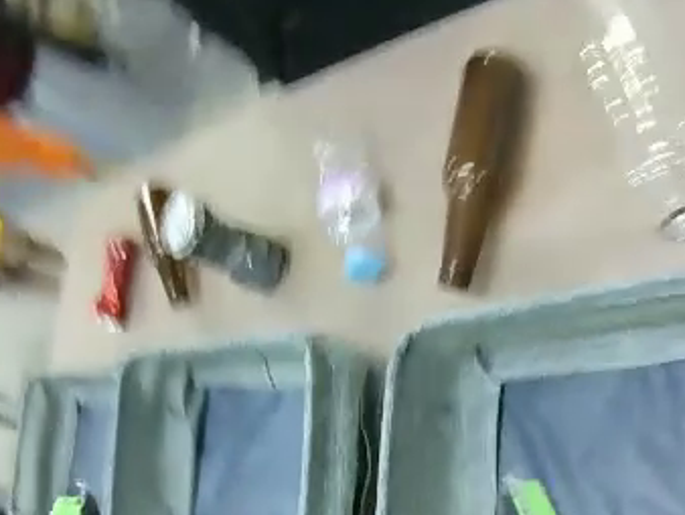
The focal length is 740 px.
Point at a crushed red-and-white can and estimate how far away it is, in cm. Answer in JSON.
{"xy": [116, 278], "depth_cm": 99.9}
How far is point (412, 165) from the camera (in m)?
0.665
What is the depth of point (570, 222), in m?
0.522
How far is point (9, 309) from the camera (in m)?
2.659
